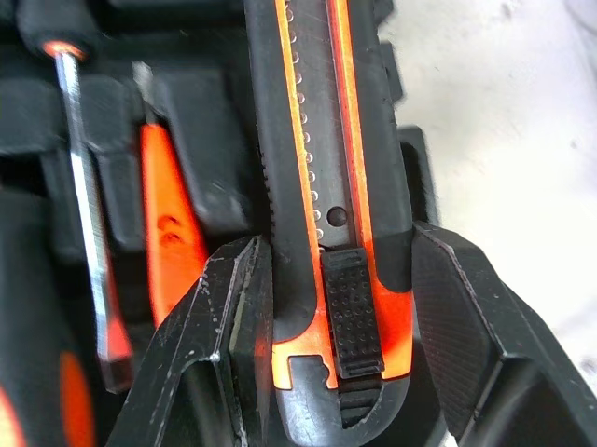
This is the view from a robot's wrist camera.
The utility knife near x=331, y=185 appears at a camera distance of 3.9 inches.
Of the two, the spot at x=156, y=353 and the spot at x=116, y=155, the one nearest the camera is the spot at x=156, y=353.
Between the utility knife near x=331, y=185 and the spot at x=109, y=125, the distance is 2.4 inches.
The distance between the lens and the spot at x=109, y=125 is 3.7 inches.
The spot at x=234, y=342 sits 2.4 inches from the camera.
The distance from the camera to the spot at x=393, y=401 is 3.9 inches.
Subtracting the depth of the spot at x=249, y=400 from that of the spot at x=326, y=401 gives 1.3 inches.
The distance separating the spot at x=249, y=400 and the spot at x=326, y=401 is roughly 1.6 inches.
